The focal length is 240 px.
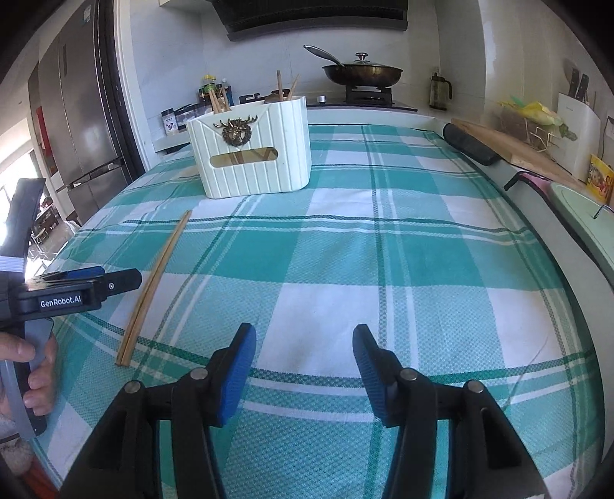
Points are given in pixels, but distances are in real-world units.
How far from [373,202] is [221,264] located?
189 mm

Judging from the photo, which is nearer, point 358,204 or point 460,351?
point 460,351

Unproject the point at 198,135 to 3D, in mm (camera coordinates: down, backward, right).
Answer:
(-171, -254, -137)

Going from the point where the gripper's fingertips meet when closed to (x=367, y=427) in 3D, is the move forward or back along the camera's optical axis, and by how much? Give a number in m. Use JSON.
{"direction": "back", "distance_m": 0.023}

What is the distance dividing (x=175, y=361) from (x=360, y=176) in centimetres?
33.1

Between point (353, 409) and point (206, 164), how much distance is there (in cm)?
32.3

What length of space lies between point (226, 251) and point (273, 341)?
0.377 ft

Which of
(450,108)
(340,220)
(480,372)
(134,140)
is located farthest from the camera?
(450,108)

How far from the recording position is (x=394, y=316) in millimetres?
158

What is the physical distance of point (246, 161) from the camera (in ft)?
0.926

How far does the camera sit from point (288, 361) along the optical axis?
0.142 metres

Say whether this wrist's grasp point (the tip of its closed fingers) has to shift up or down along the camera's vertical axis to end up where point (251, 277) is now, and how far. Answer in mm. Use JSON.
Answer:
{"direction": "up", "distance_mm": 26}

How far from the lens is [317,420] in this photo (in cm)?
11.3

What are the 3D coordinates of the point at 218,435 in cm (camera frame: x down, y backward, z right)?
(10.0, -10.6, -5.0)

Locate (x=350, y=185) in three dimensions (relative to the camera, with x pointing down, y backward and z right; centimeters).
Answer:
(-11.1, -31.2, 6.6)

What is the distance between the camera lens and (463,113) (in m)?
0.644

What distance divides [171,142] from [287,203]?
2.530 feet

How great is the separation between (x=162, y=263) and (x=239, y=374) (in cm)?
19.5

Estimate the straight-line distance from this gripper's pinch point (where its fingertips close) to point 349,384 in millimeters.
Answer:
44

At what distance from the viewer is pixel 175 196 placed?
361 millimetres

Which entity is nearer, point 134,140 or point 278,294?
point 278,294

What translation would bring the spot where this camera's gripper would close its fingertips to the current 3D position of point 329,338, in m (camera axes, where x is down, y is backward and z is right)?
(0.012, -0.023, 0.017)

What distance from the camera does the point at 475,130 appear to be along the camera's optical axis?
1.096 ft

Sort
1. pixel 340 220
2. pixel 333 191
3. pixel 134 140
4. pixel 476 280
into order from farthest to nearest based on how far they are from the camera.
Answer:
1. pixel 134 140
2. pixel 333 191
3. pixel 340 220
4. pixel 476 280

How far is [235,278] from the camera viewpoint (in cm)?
20.0

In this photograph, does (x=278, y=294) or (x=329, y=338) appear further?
(x=278, y=294)

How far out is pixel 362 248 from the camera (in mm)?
215
